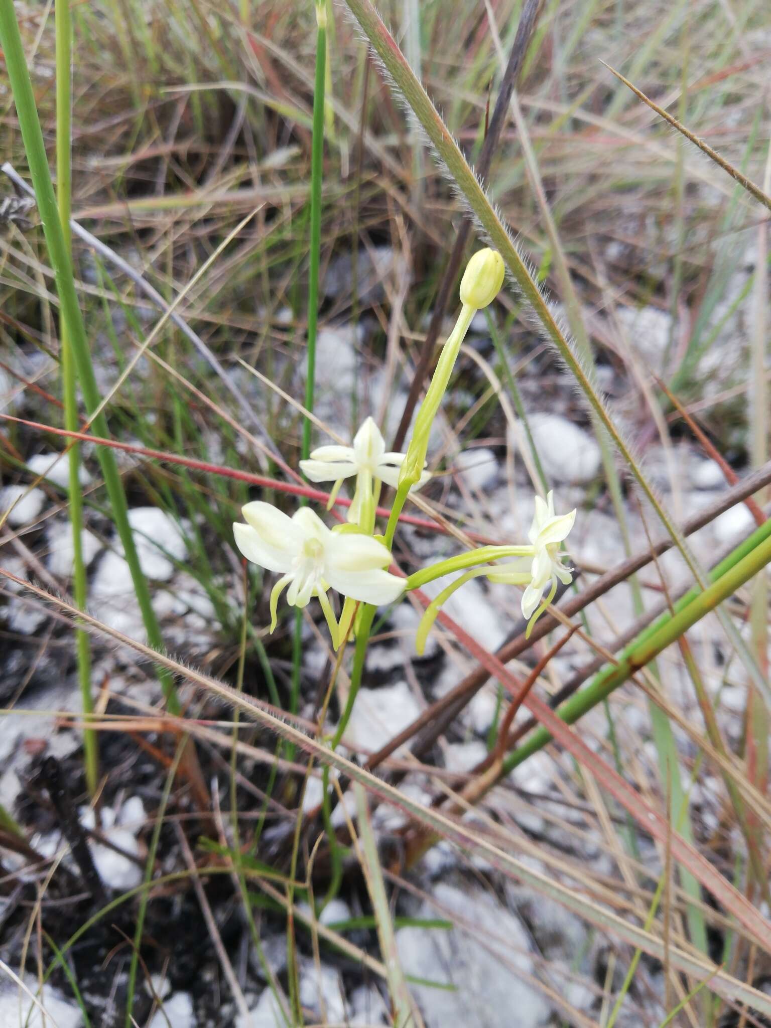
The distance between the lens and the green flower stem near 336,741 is 13 centimeters.
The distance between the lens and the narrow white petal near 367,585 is 10 centimeters.
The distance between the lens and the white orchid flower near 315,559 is 10 centimeters.
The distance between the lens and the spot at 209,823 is 18 centimeters.
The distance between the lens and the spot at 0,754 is 19 centimeters.
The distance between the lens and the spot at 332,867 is 18 centimeters.
